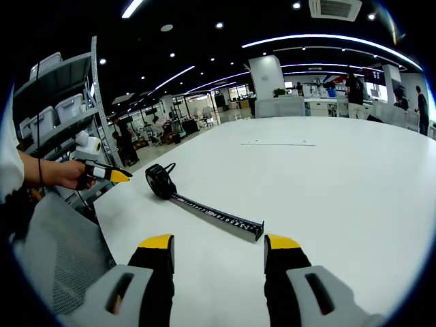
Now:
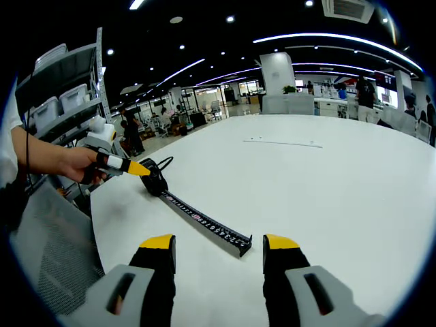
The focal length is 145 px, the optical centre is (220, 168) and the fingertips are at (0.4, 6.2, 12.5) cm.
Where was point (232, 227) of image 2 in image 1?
[244, 218]
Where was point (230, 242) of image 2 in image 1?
[245, 230]
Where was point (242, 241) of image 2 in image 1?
[256, 227]
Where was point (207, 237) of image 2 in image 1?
[222, 229]
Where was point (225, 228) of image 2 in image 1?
[239, 219]
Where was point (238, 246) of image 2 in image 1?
[253, 232]
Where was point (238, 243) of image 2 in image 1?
[252, 229]
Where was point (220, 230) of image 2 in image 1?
[234, 221]
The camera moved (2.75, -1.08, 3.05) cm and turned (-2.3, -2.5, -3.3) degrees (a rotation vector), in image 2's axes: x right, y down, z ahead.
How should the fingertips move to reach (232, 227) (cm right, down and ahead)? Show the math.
In image 1: (244, 218)
Lens distortion: small
Without the rotation = (244, 218) rotated by (2.3, 2.5, 3.3) degrees = (247, 213)
Shift in x = 247 - 232 = 15 px
Pixels from centre = 247 - 220 = 27 px
Depth = (focal length * move right - pixels from centre * move ahead) / shift = (145 * 2.75 - 27 * 3.05) / 15 = (398.75 - 82.35) / 15 = 316.4 / 15 = 21.1 cm
Right of the camera ~ 1.9 cm
Down from the camera ~ 9.2 cm
From the fingertips = (right, down, depth) - fingertips = (1.9, 9.2, 21.1) - (0.4, 6.2, 12.5) = (1.5, 3.0, 8.6) cm
Is that point where the fingertips would close? no
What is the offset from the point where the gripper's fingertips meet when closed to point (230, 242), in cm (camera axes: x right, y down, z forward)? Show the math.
In image 1: (245, 230)
Lens distortion: small
Without the rotation = (245, 230) rotated by (2.3, 2.5, 3.3) degrees = (248, 225)
Shift in x = 248 - 230 = 18 px
Pixels from centre = 248 - 220 = 28 px
Depth = (focal length * move right - pixels from centre * move ahead) / shift = (145 * 2.75 - 28 * 3.05) / 18 = (398.75 - 85.4) / 18 = 313.35 / 18 = 17.4 cm
Right of the camera ~ 1.4 cm
Down from the camera ~ 9.9 cm
From the fingertips = (right, down, depth) - fingertips = (1.4, 9.9, 17.4) - (0.4, 6.2, 12.5) = (1.0, 3.7, 4.9) cm
Is that point where the fingertips would close? no
